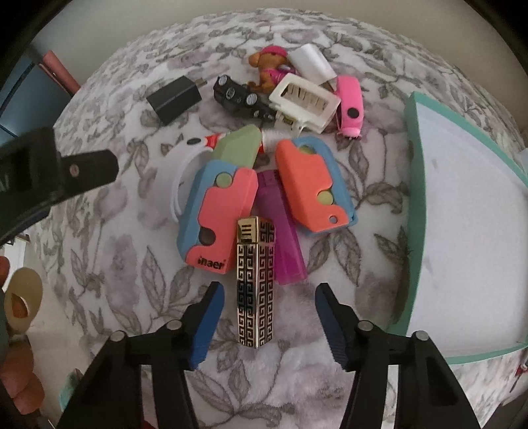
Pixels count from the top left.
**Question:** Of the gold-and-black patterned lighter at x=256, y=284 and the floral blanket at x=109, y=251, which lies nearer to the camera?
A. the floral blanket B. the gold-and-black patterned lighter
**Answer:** B. the gold-and-black patterned lighter

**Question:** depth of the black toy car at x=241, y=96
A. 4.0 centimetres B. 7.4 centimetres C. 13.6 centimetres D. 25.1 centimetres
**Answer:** C. 13.6 centimetres

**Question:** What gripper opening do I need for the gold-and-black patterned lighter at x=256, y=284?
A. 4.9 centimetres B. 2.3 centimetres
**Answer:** B. 2.3 centimetres

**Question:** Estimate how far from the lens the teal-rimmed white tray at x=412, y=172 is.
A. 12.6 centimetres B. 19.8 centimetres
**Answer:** A. 12.6 centimetres

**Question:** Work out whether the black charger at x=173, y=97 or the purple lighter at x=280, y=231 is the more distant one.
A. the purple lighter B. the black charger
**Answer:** B. the black charger

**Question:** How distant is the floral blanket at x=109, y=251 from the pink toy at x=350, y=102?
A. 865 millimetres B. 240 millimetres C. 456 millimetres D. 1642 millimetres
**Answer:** B. 240 millimetres

